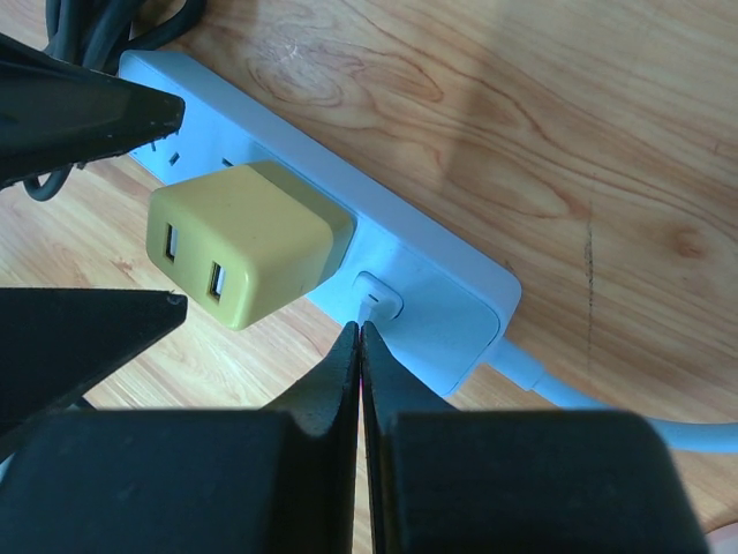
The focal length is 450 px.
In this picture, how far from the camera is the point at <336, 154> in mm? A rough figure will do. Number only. 166
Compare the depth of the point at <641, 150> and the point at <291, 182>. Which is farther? point at <291, 182>
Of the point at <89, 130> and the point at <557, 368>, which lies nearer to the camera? point at <89, 130>
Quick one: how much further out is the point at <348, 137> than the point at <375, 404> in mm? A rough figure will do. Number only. 79
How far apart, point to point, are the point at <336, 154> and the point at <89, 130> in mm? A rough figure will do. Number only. 88
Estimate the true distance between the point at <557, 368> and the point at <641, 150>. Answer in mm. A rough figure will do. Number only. 74
